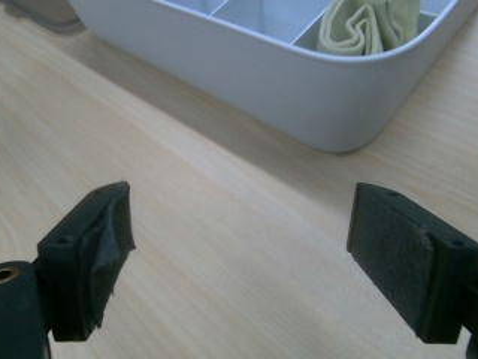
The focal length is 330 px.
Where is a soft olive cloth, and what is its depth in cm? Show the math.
Location: (368, 26)
Endpoints: (320, 27), (417, 27)
Apparent size = 417 − 320 = 97 px
Physical size ≈ 4.9 cm
Distance = focal length × physical size / apparent size = 330 × 4.9 / 97 = 16.7 cm
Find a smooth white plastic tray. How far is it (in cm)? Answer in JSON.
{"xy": [235, 45], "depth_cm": 17.1}
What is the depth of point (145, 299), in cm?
18.2
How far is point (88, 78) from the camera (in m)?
0.293
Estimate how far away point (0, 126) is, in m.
0.287
